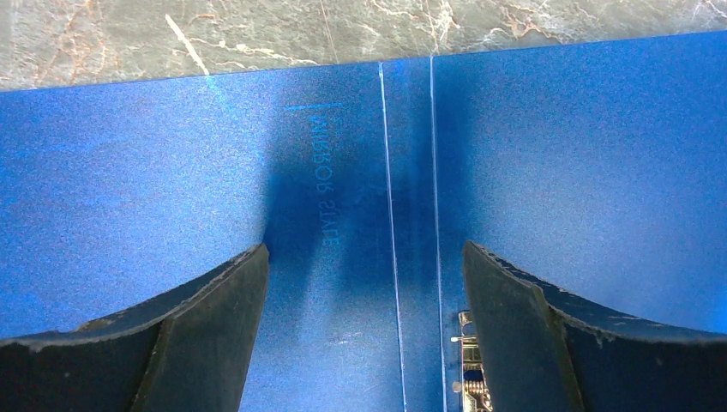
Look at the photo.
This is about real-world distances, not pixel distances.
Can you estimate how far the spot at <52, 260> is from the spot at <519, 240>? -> 7.4 inches
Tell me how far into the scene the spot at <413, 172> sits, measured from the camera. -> 5.7 inches
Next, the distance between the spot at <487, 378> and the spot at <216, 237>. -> 4.4 inches
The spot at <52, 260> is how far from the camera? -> 5.7 inches
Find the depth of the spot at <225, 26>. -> 5.2 inches
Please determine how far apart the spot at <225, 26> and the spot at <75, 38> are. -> 2.1 inches
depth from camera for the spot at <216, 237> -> 5.8 inches
